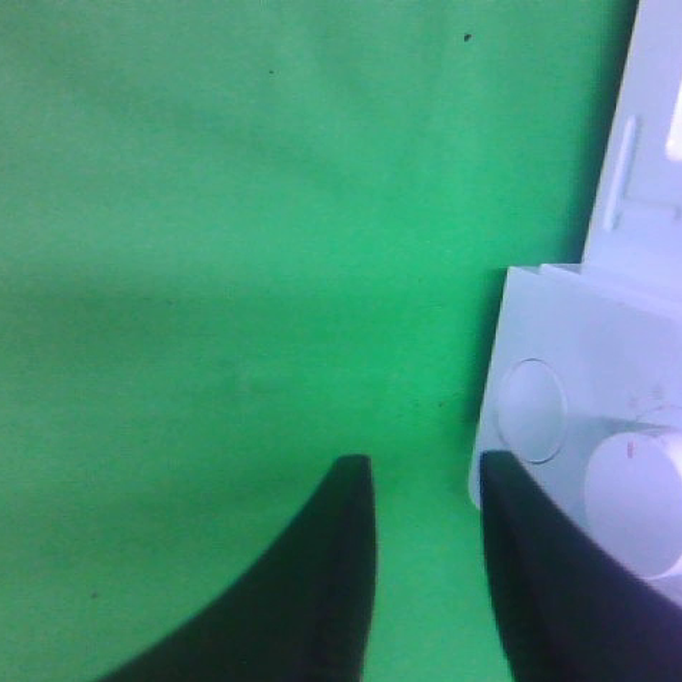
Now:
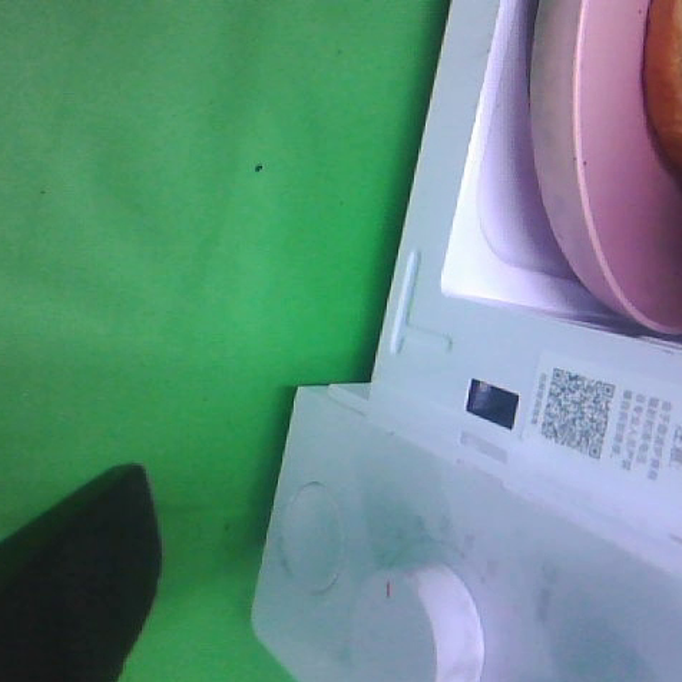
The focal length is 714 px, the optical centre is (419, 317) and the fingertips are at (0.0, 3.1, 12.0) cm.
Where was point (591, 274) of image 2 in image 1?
out of view
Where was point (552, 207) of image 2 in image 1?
out of view
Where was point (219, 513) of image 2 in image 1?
[432, 392]
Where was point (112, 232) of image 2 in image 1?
[333, 110]
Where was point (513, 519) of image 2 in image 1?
out of view
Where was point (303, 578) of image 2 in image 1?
[522, 449]
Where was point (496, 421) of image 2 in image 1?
out of view
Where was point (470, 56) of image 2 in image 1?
out of view
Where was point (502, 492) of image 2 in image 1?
out of view
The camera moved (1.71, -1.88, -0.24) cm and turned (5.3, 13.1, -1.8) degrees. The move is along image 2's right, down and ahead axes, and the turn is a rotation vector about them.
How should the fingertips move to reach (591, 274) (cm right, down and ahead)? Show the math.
Match in image 1: out of view, so can't triangulate
Depth ≈ 26.3 cm
Right of the camera = (x − centre x) × depth ÷ focal length = (591 − 419) × 26.3 ÷ 714 = 6.3 cm
Down from the camera = (y − centre y) × depth ÷ focal length = (274 − 317) × 26.3 ÷ 714 = -1.6 cm
Offset = (right, down, depth) − fingertips = (6.3, -1.6, 26.3) − (0.0, 3.1, 12.0) = (6.3, -4.7, 14.3) cm
Is that point where the fingertips would close? no
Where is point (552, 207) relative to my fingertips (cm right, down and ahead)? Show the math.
Match in image 1: out of view, so can't triangulate
Depth ≈ 25.4 cm
Right of the camera = (x − centre x) × depth ÷ focal length = (552 − 419) × 25.4 ÷ 714 = 4.7 cm
Down from the camera = (y − centre y) × depth ÷ focal length = (207 − 317) × 25.4 ÷ 714 = -3.9 cm
Offset = (right, down, depth) − fingertips = (4.7, -3.9, 25.4) − (0.0, 3.1, 12.0) = (4.7, -7.0, 13.4) cm
Is that point where the fingertips would close? no
